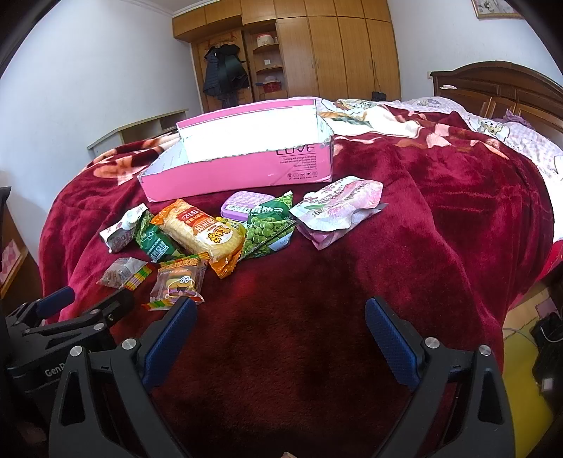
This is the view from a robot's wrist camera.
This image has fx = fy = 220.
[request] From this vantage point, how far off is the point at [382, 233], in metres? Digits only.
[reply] 0.163
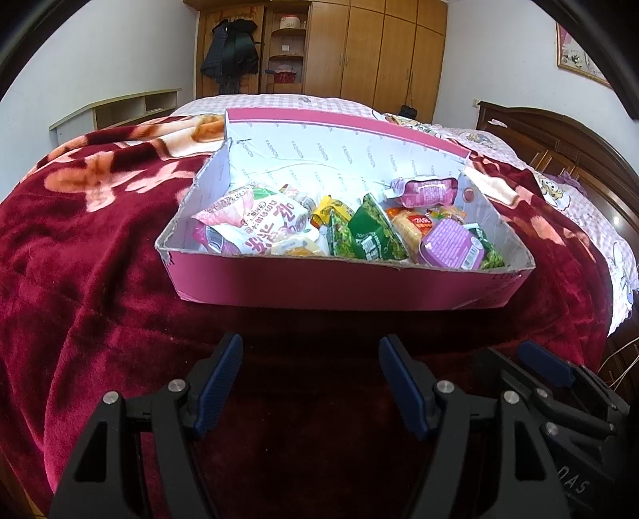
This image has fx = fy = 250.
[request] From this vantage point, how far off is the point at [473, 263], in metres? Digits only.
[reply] 0.147
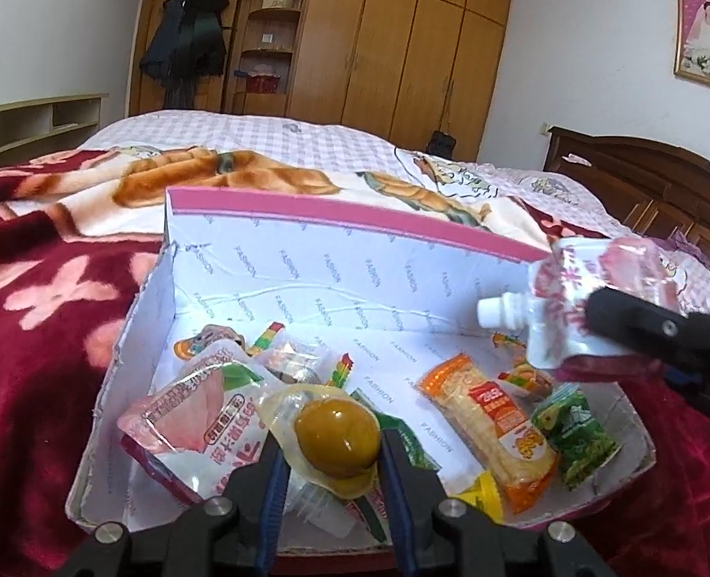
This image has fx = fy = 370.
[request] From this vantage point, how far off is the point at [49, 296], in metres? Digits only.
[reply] 0.196
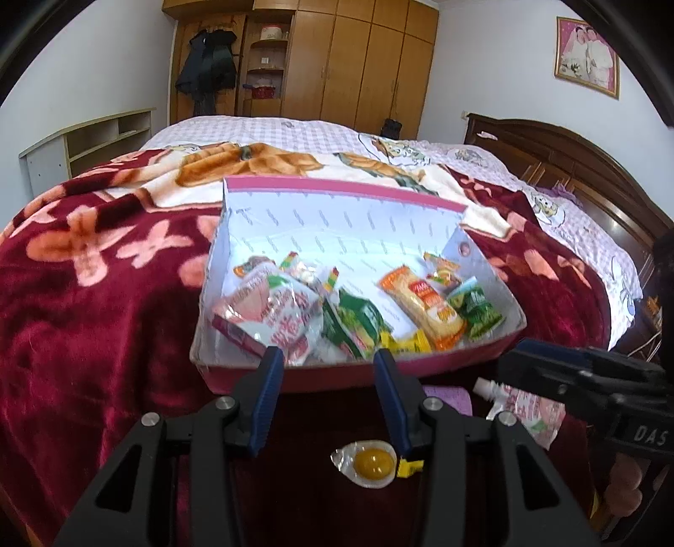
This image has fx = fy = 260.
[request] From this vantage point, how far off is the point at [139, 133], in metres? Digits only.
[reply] 1.284
